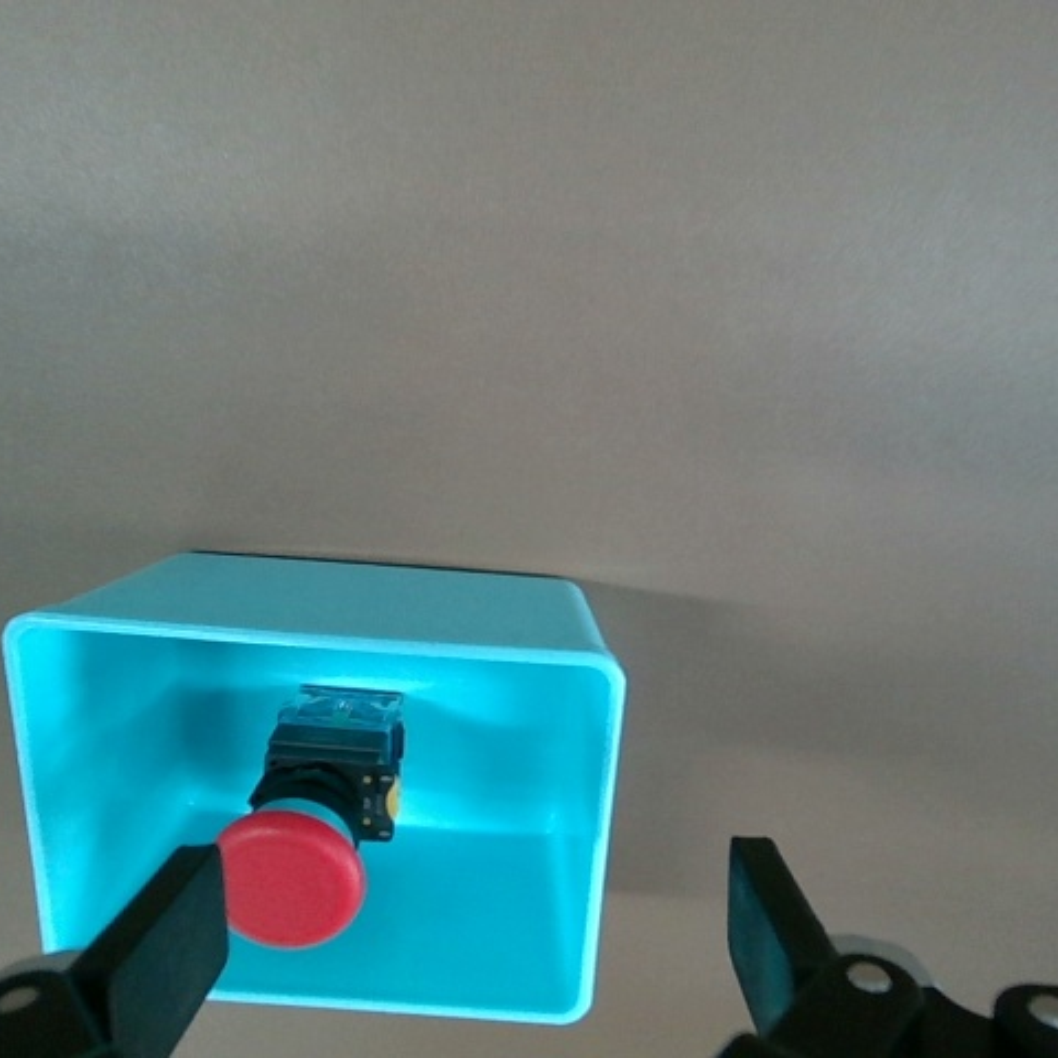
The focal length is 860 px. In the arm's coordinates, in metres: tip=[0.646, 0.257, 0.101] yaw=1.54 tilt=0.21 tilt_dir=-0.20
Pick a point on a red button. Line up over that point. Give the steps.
Red button: pixel (296, 880)
Where the gripper would land: (515, 631)
Offset right in the picture ~ -0.049 m
Offset up in the picture ~ -0.031 m
Picture right, in the arm's axes = (cos(yaw), sin(yaw)) = (cos(1.54), sin(1.54)) = (0.031, 1.000)
Picture up, in the arm's axes = (-sin(yaw), cos(yaw)) = (-1.000, 0.031)
Move = offset right * picture right + offset up * picture up = -0.049 * (0.031, 1.000) + (-0.031) * (-1.000, 0.031) = (0.029, -0.050) m
Goal = tip + move = (0.646, 0.257) + (0.029, -0.050) = (0.675, 0.207) m
Length of the move = sqrt(0.029**2 + (-0.050)**2) = 0.058 m
Lined up before moving (within 0.02 m)? 0.058 >= 0.02, so no
